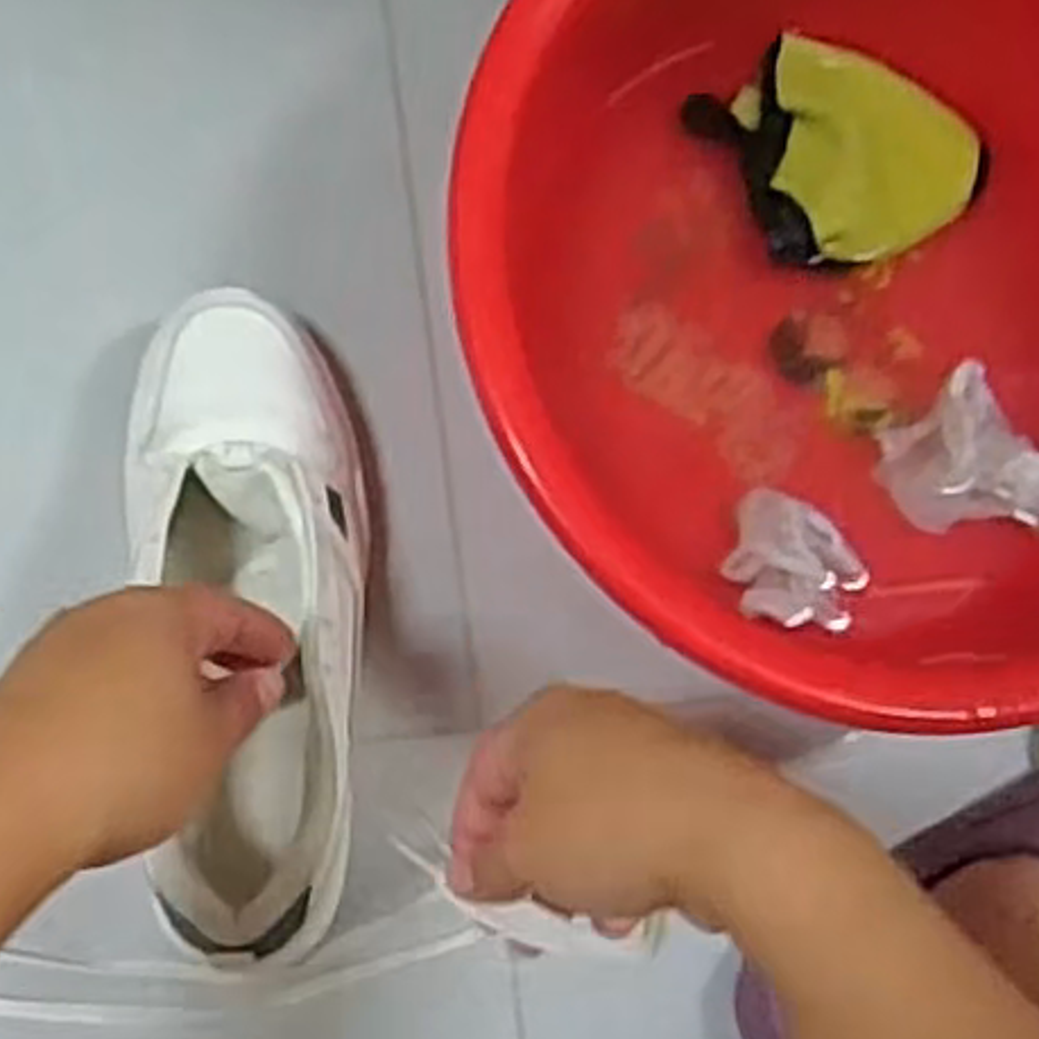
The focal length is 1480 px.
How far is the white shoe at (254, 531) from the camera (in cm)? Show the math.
Edge pixels: (232, 288), (279, 957)
Physical span parallel to the image plane ≈ 28.4 cm
Apparent span = √((279 − 232)² + (957 − 288)²) = 671 px
Distance from the camera = focal length × physical span ÷ apparent span = 1480 × 28.4 ÷ 671 = 62.6 cm
